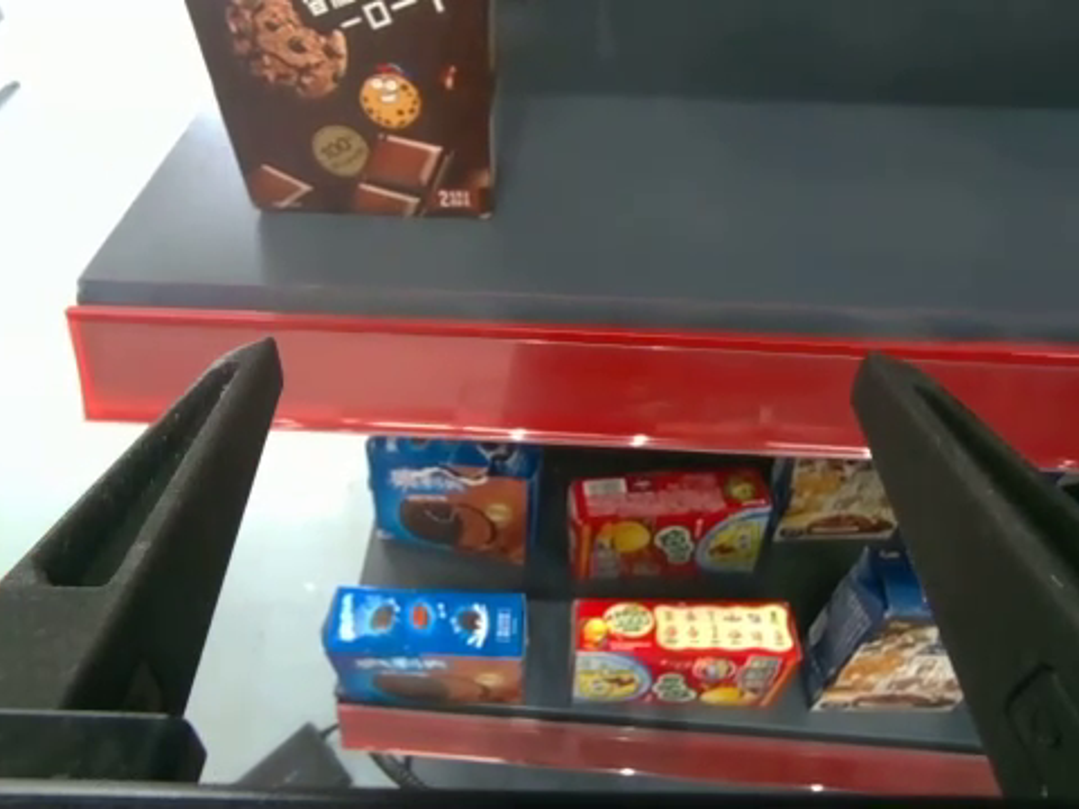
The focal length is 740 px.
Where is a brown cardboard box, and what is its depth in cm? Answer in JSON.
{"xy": [351, 77], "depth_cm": 22.5}
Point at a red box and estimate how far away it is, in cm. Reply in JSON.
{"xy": [671, 652], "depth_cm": 47.9}
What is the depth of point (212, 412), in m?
0.11
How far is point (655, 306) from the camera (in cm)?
23.2
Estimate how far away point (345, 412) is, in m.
0.25
